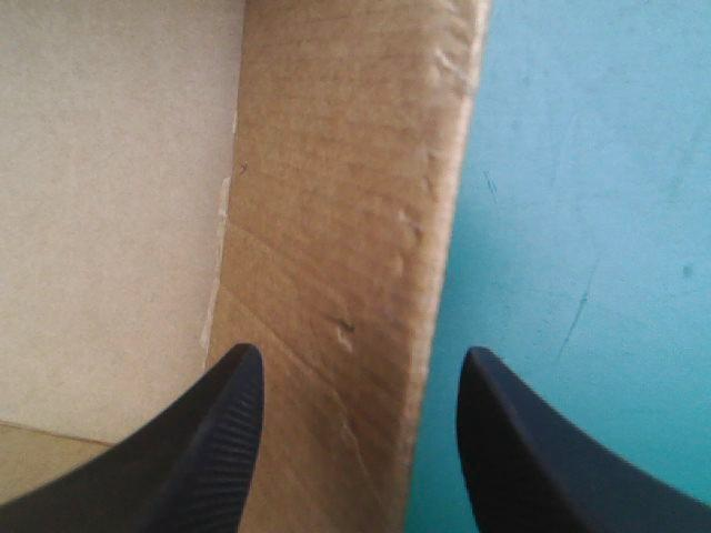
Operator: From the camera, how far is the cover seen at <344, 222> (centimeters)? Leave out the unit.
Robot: 12
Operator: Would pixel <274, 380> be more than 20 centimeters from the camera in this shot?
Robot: no
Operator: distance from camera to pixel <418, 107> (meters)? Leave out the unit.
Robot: 0.10
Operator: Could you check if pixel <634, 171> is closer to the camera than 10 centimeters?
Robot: no
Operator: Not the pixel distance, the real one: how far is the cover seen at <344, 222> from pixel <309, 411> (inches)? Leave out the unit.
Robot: 2
